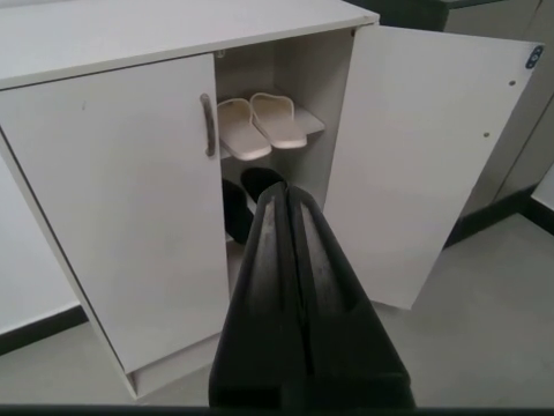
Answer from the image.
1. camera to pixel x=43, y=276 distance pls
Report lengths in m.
0.863 m
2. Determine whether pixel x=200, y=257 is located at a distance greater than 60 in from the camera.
no
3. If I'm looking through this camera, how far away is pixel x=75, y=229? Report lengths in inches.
19.0 in
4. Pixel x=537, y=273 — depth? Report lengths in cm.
125.8 cm
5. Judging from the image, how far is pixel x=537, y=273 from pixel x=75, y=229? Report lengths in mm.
1362 mm
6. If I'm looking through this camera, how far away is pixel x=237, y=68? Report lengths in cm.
79.8 cm
